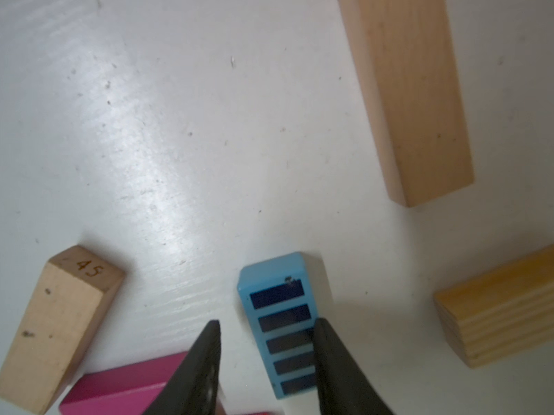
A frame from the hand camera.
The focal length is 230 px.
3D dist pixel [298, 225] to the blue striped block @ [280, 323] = 1.5 in
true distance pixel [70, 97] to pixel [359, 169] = 4.5 in
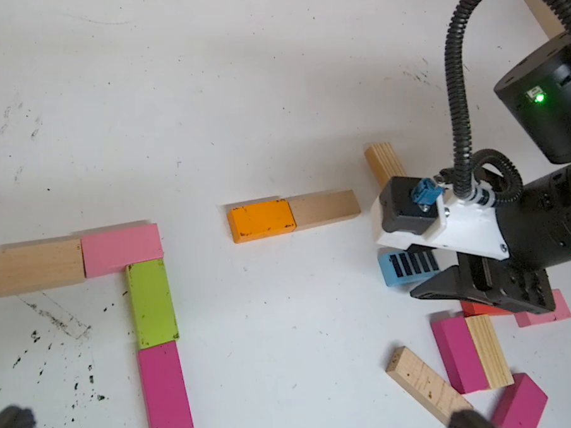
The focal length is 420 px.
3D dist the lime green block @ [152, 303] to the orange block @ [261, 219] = 4.6 in
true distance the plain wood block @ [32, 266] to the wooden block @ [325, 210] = 10.0 in
